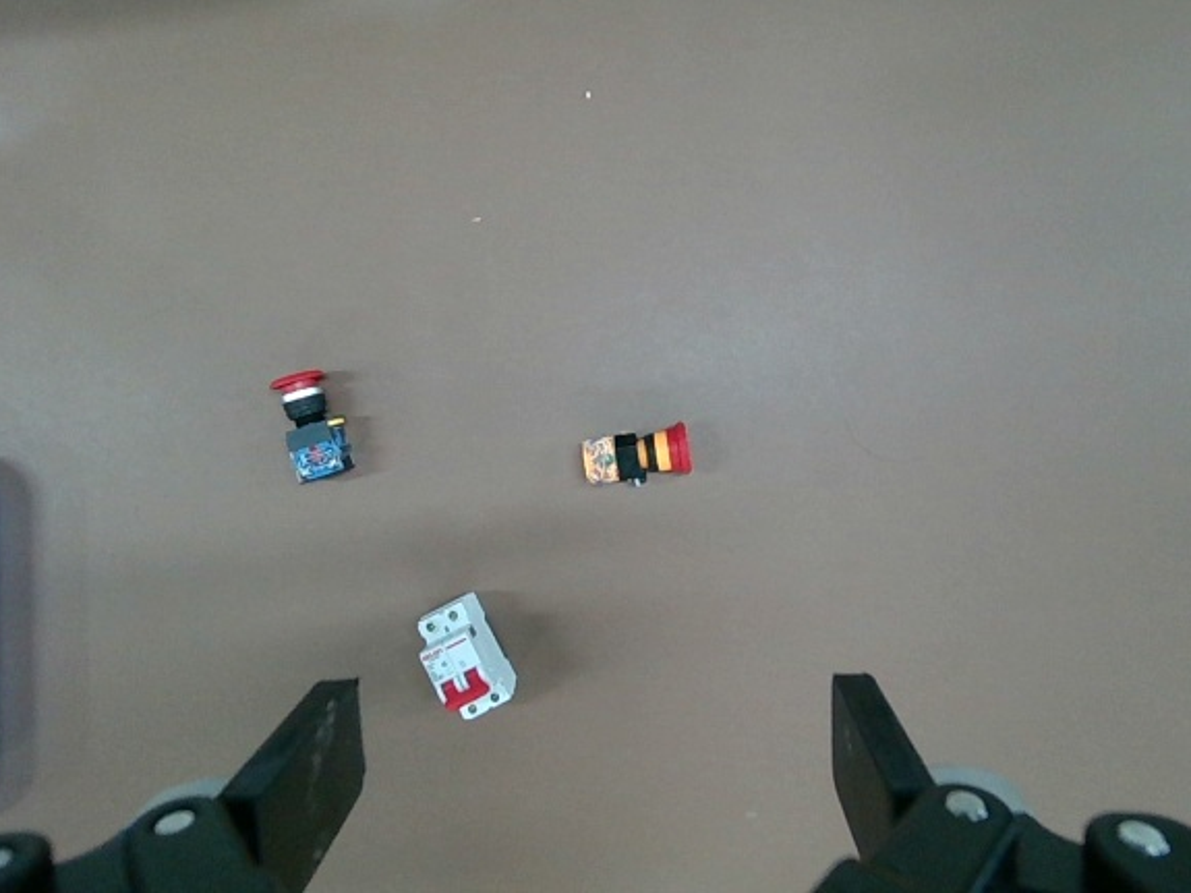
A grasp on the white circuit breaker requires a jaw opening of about 5.2 cm.
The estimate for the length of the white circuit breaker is 7.7 cm.
